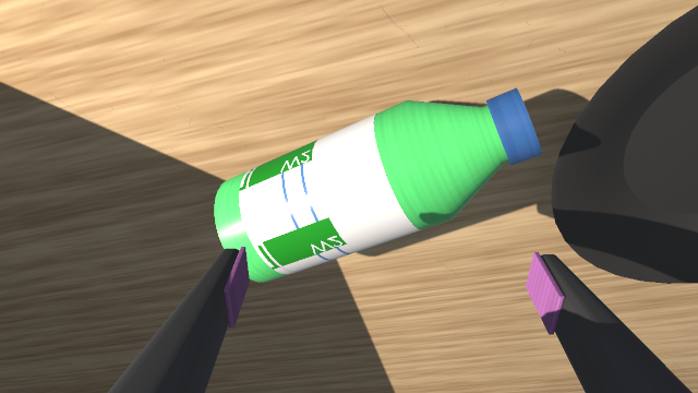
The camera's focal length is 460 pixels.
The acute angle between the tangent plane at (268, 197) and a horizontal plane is 59 degrees.
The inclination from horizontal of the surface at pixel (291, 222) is 30 degrees.
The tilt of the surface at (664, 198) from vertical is 90 degrees.
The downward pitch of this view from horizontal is 48 degrees.
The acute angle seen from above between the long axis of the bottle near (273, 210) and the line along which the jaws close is 29 degrees.
